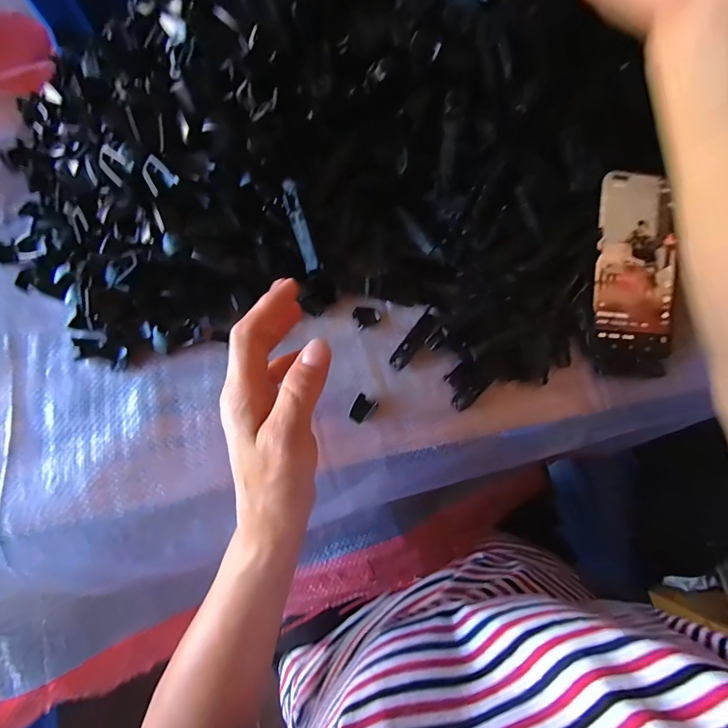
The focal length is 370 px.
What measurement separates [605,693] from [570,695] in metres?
0.016

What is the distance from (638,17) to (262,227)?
248mm

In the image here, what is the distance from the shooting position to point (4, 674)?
0.278 metres

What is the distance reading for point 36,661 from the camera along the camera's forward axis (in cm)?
29.2

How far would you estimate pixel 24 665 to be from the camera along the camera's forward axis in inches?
11.30

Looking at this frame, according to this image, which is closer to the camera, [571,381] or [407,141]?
[407,141]

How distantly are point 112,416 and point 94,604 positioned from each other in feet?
0.529

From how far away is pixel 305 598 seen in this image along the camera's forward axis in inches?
13.79

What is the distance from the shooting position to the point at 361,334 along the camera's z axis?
332mm

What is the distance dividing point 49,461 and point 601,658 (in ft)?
1.255

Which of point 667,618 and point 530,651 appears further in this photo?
point 667,618

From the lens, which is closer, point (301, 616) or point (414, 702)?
point (414, 702)

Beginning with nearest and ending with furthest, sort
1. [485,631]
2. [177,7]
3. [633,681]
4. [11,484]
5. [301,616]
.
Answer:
1. [633,681]
2. [485,631]
3. [177,7]
4. [11,484]
5. [301,616]

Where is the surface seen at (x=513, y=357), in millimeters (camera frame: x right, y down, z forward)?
(131, -5, 328)

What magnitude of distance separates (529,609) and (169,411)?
0.291 m

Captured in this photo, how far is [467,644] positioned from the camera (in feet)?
0.721

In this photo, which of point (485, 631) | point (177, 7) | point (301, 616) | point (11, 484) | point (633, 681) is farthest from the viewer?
point (301, 616)

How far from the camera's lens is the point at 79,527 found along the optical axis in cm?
28.7

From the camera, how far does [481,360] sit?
0.325m

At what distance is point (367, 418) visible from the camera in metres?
0.313

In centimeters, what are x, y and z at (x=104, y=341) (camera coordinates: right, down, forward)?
(-21.5, -1.8, 30.9)

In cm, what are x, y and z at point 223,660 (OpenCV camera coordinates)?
(-8.3, 17.6, 22.1)

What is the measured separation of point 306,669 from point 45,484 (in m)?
0.274
